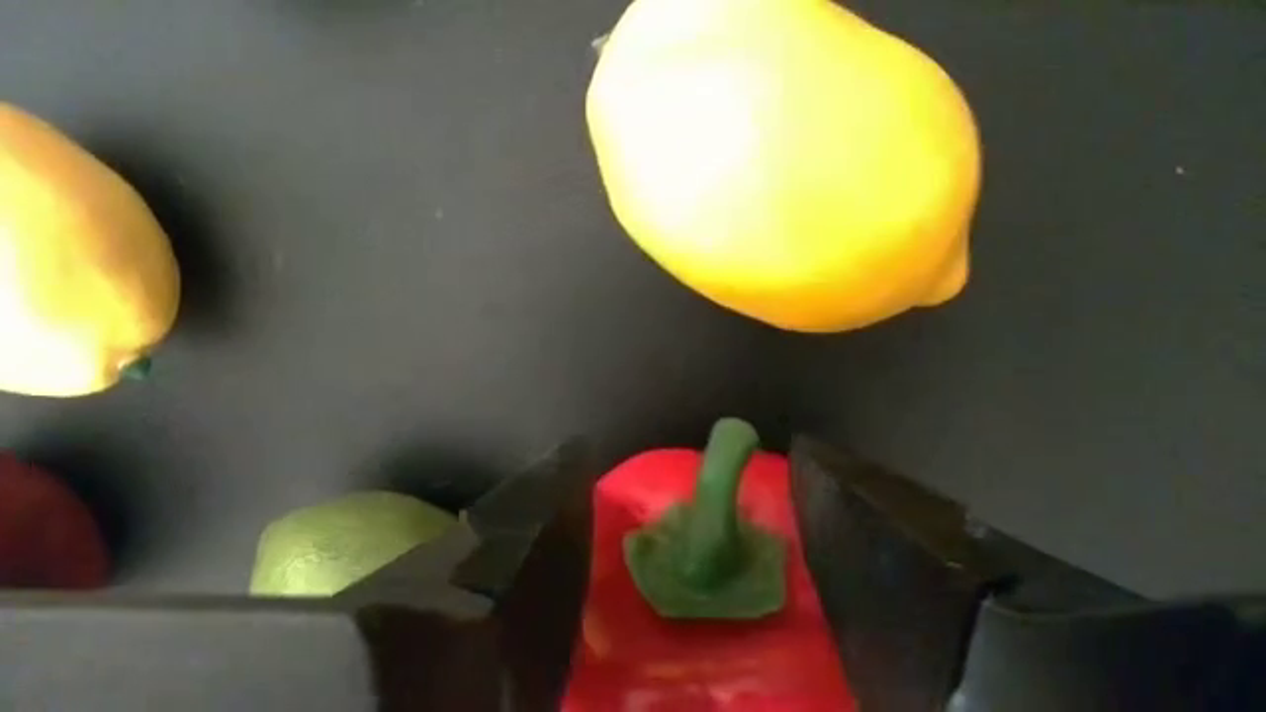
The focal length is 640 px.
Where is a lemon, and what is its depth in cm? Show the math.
Position in the image: (780, 161)
Edges: (598, 167), (980, 167)
Apparent span = 980 - 598 = 382 px
Real span ≈ 5.5 cm
Depth = focal length * real span / apparent span = 640 * 5.5 / 382 = 9.2 cm
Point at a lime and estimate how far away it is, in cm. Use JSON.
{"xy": [349, 550], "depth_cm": 12.0}
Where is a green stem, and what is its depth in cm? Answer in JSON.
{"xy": [707, 534], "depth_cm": 9.7}
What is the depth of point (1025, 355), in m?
0.132
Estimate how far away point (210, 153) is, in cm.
13.8
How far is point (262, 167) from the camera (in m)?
0.138
